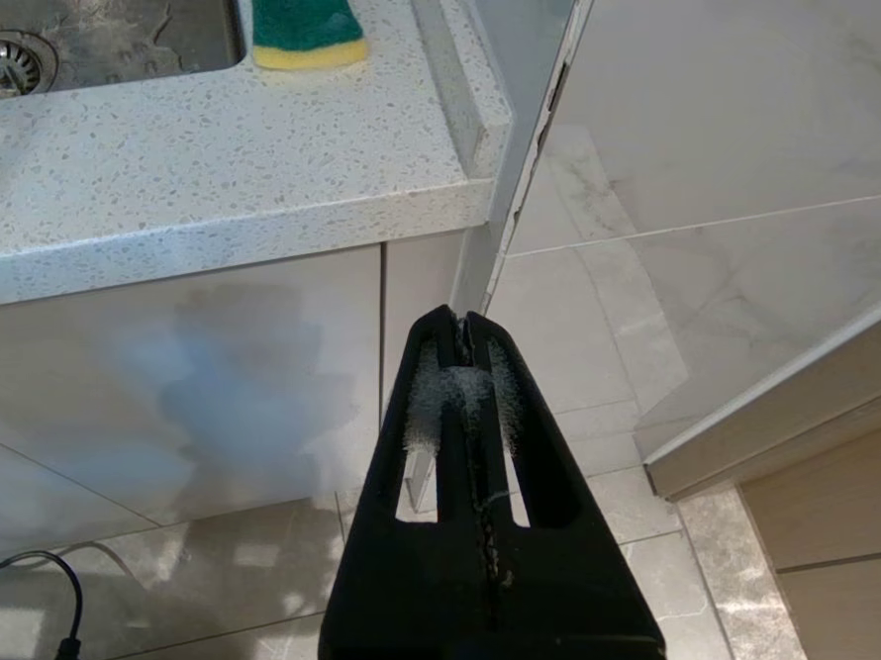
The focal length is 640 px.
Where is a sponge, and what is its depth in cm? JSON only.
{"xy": [304, 28], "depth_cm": 32.4}
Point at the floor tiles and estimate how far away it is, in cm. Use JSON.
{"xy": [613, 376], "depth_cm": 60.3}
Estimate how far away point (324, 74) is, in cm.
33.7
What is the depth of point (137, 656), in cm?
94.3
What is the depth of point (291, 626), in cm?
96.5
